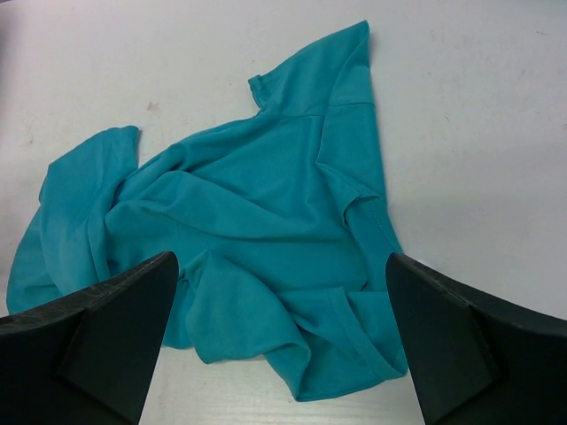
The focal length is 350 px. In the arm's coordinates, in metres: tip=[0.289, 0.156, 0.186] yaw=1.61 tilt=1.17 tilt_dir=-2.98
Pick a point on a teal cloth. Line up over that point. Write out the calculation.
Teal cloth: at (267, 203)
Where the gripper would land: (334, 284)
Offset right in the picture ≈ -0.067 m
Offset up in the picture ≈ 0.085 m
Picture right, in the arm's axes = (cos(yaw), sin(yaw)) = (cos(1.61), sin(1.61)) = (-0.039, 0.999)
Picture up, in the arm's axes = (-sin(yaw), cos(yaw)) = (-0.999, -0.039)
Move = offset right × picture right + offset up × picture up = -0.067 × (-0.039, 0.999) + 0.085 × (-0.999, -0.039) = (-0.082, -0.070) m
New position = tip + move = (0.289, 0.156) + (-0.082, -0.070) = (0.207, 0.086) m
Length of the move = √((-0.082)² + (-0.070)²) = 0.108 m
Already lined up (within 0.02 m)? 0.108 ≥ 0.02, so no
